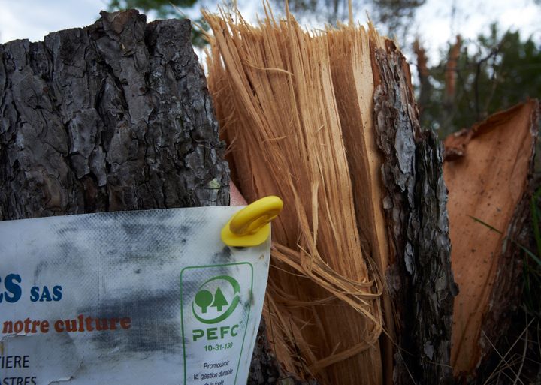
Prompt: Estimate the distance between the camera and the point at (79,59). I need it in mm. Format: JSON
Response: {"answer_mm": 417}

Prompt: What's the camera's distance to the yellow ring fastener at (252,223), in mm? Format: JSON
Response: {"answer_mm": 406}

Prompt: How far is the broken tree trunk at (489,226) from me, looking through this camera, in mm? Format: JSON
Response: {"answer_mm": 587}

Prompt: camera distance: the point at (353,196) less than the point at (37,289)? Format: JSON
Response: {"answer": false}

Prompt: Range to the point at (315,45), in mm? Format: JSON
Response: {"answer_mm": 500}

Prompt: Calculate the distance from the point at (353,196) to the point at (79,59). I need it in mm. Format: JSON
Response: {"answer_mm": 221}

